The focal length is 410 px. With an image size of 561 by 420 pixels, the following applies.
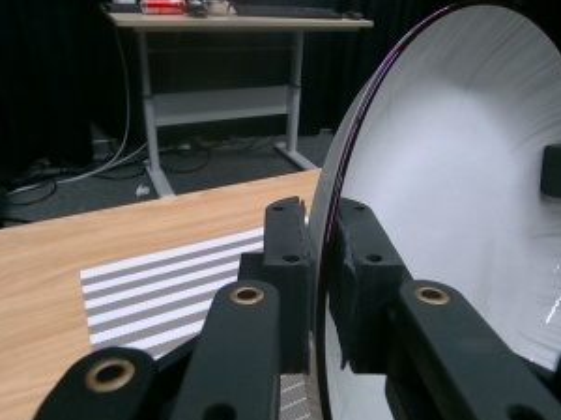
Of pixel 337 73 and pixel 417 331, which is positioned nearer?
pixel 417 331

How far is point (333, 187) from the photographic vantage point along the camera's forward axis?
0.295ft

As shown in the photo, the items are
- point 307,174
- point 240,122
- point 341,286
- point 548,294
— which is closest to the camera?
point 341,286

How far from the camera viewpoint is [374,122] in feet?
0.403

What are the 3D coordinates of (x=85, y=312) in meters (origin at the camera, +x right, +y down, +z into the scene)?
(-0.181, 0.095, 0.371)

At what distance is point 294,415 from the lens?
300 mm

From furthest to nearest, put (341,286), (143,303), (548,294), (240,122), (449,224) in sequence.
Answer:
(240,122) > (143,303) > (548,294) > (449,224) > (341,286)

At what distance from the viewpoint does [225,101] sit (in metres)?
1.944

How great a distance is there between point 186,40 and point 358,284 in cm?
205.2

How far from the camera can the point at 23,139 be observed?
1.847 m

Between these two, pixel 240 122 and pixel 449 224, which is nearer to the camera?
pixel 449 224

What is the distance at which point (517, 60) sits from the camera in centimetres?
15.4

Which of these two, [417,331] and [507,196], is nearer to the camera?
[417,331]

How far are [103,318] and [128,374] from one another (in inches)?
13.75

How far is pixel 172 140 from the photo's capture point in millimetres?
2238

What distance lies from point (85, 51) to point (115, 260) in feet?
5.585

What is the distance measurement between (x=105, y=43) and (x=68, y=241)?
1.642 meters

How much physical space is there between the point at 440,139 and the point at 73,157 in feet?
6.909

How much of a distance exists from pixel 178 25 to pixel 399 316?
1.477m

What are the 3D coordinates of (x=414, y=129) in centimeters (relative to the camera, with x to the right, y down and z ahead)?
(4.6, -2.8, 14.0)

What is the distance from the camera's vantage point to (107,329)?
356 millimetres

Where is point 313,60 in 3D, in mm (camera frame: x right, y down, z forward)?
(182, -839, 2277)

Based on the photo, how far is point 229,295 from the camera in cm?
7.0
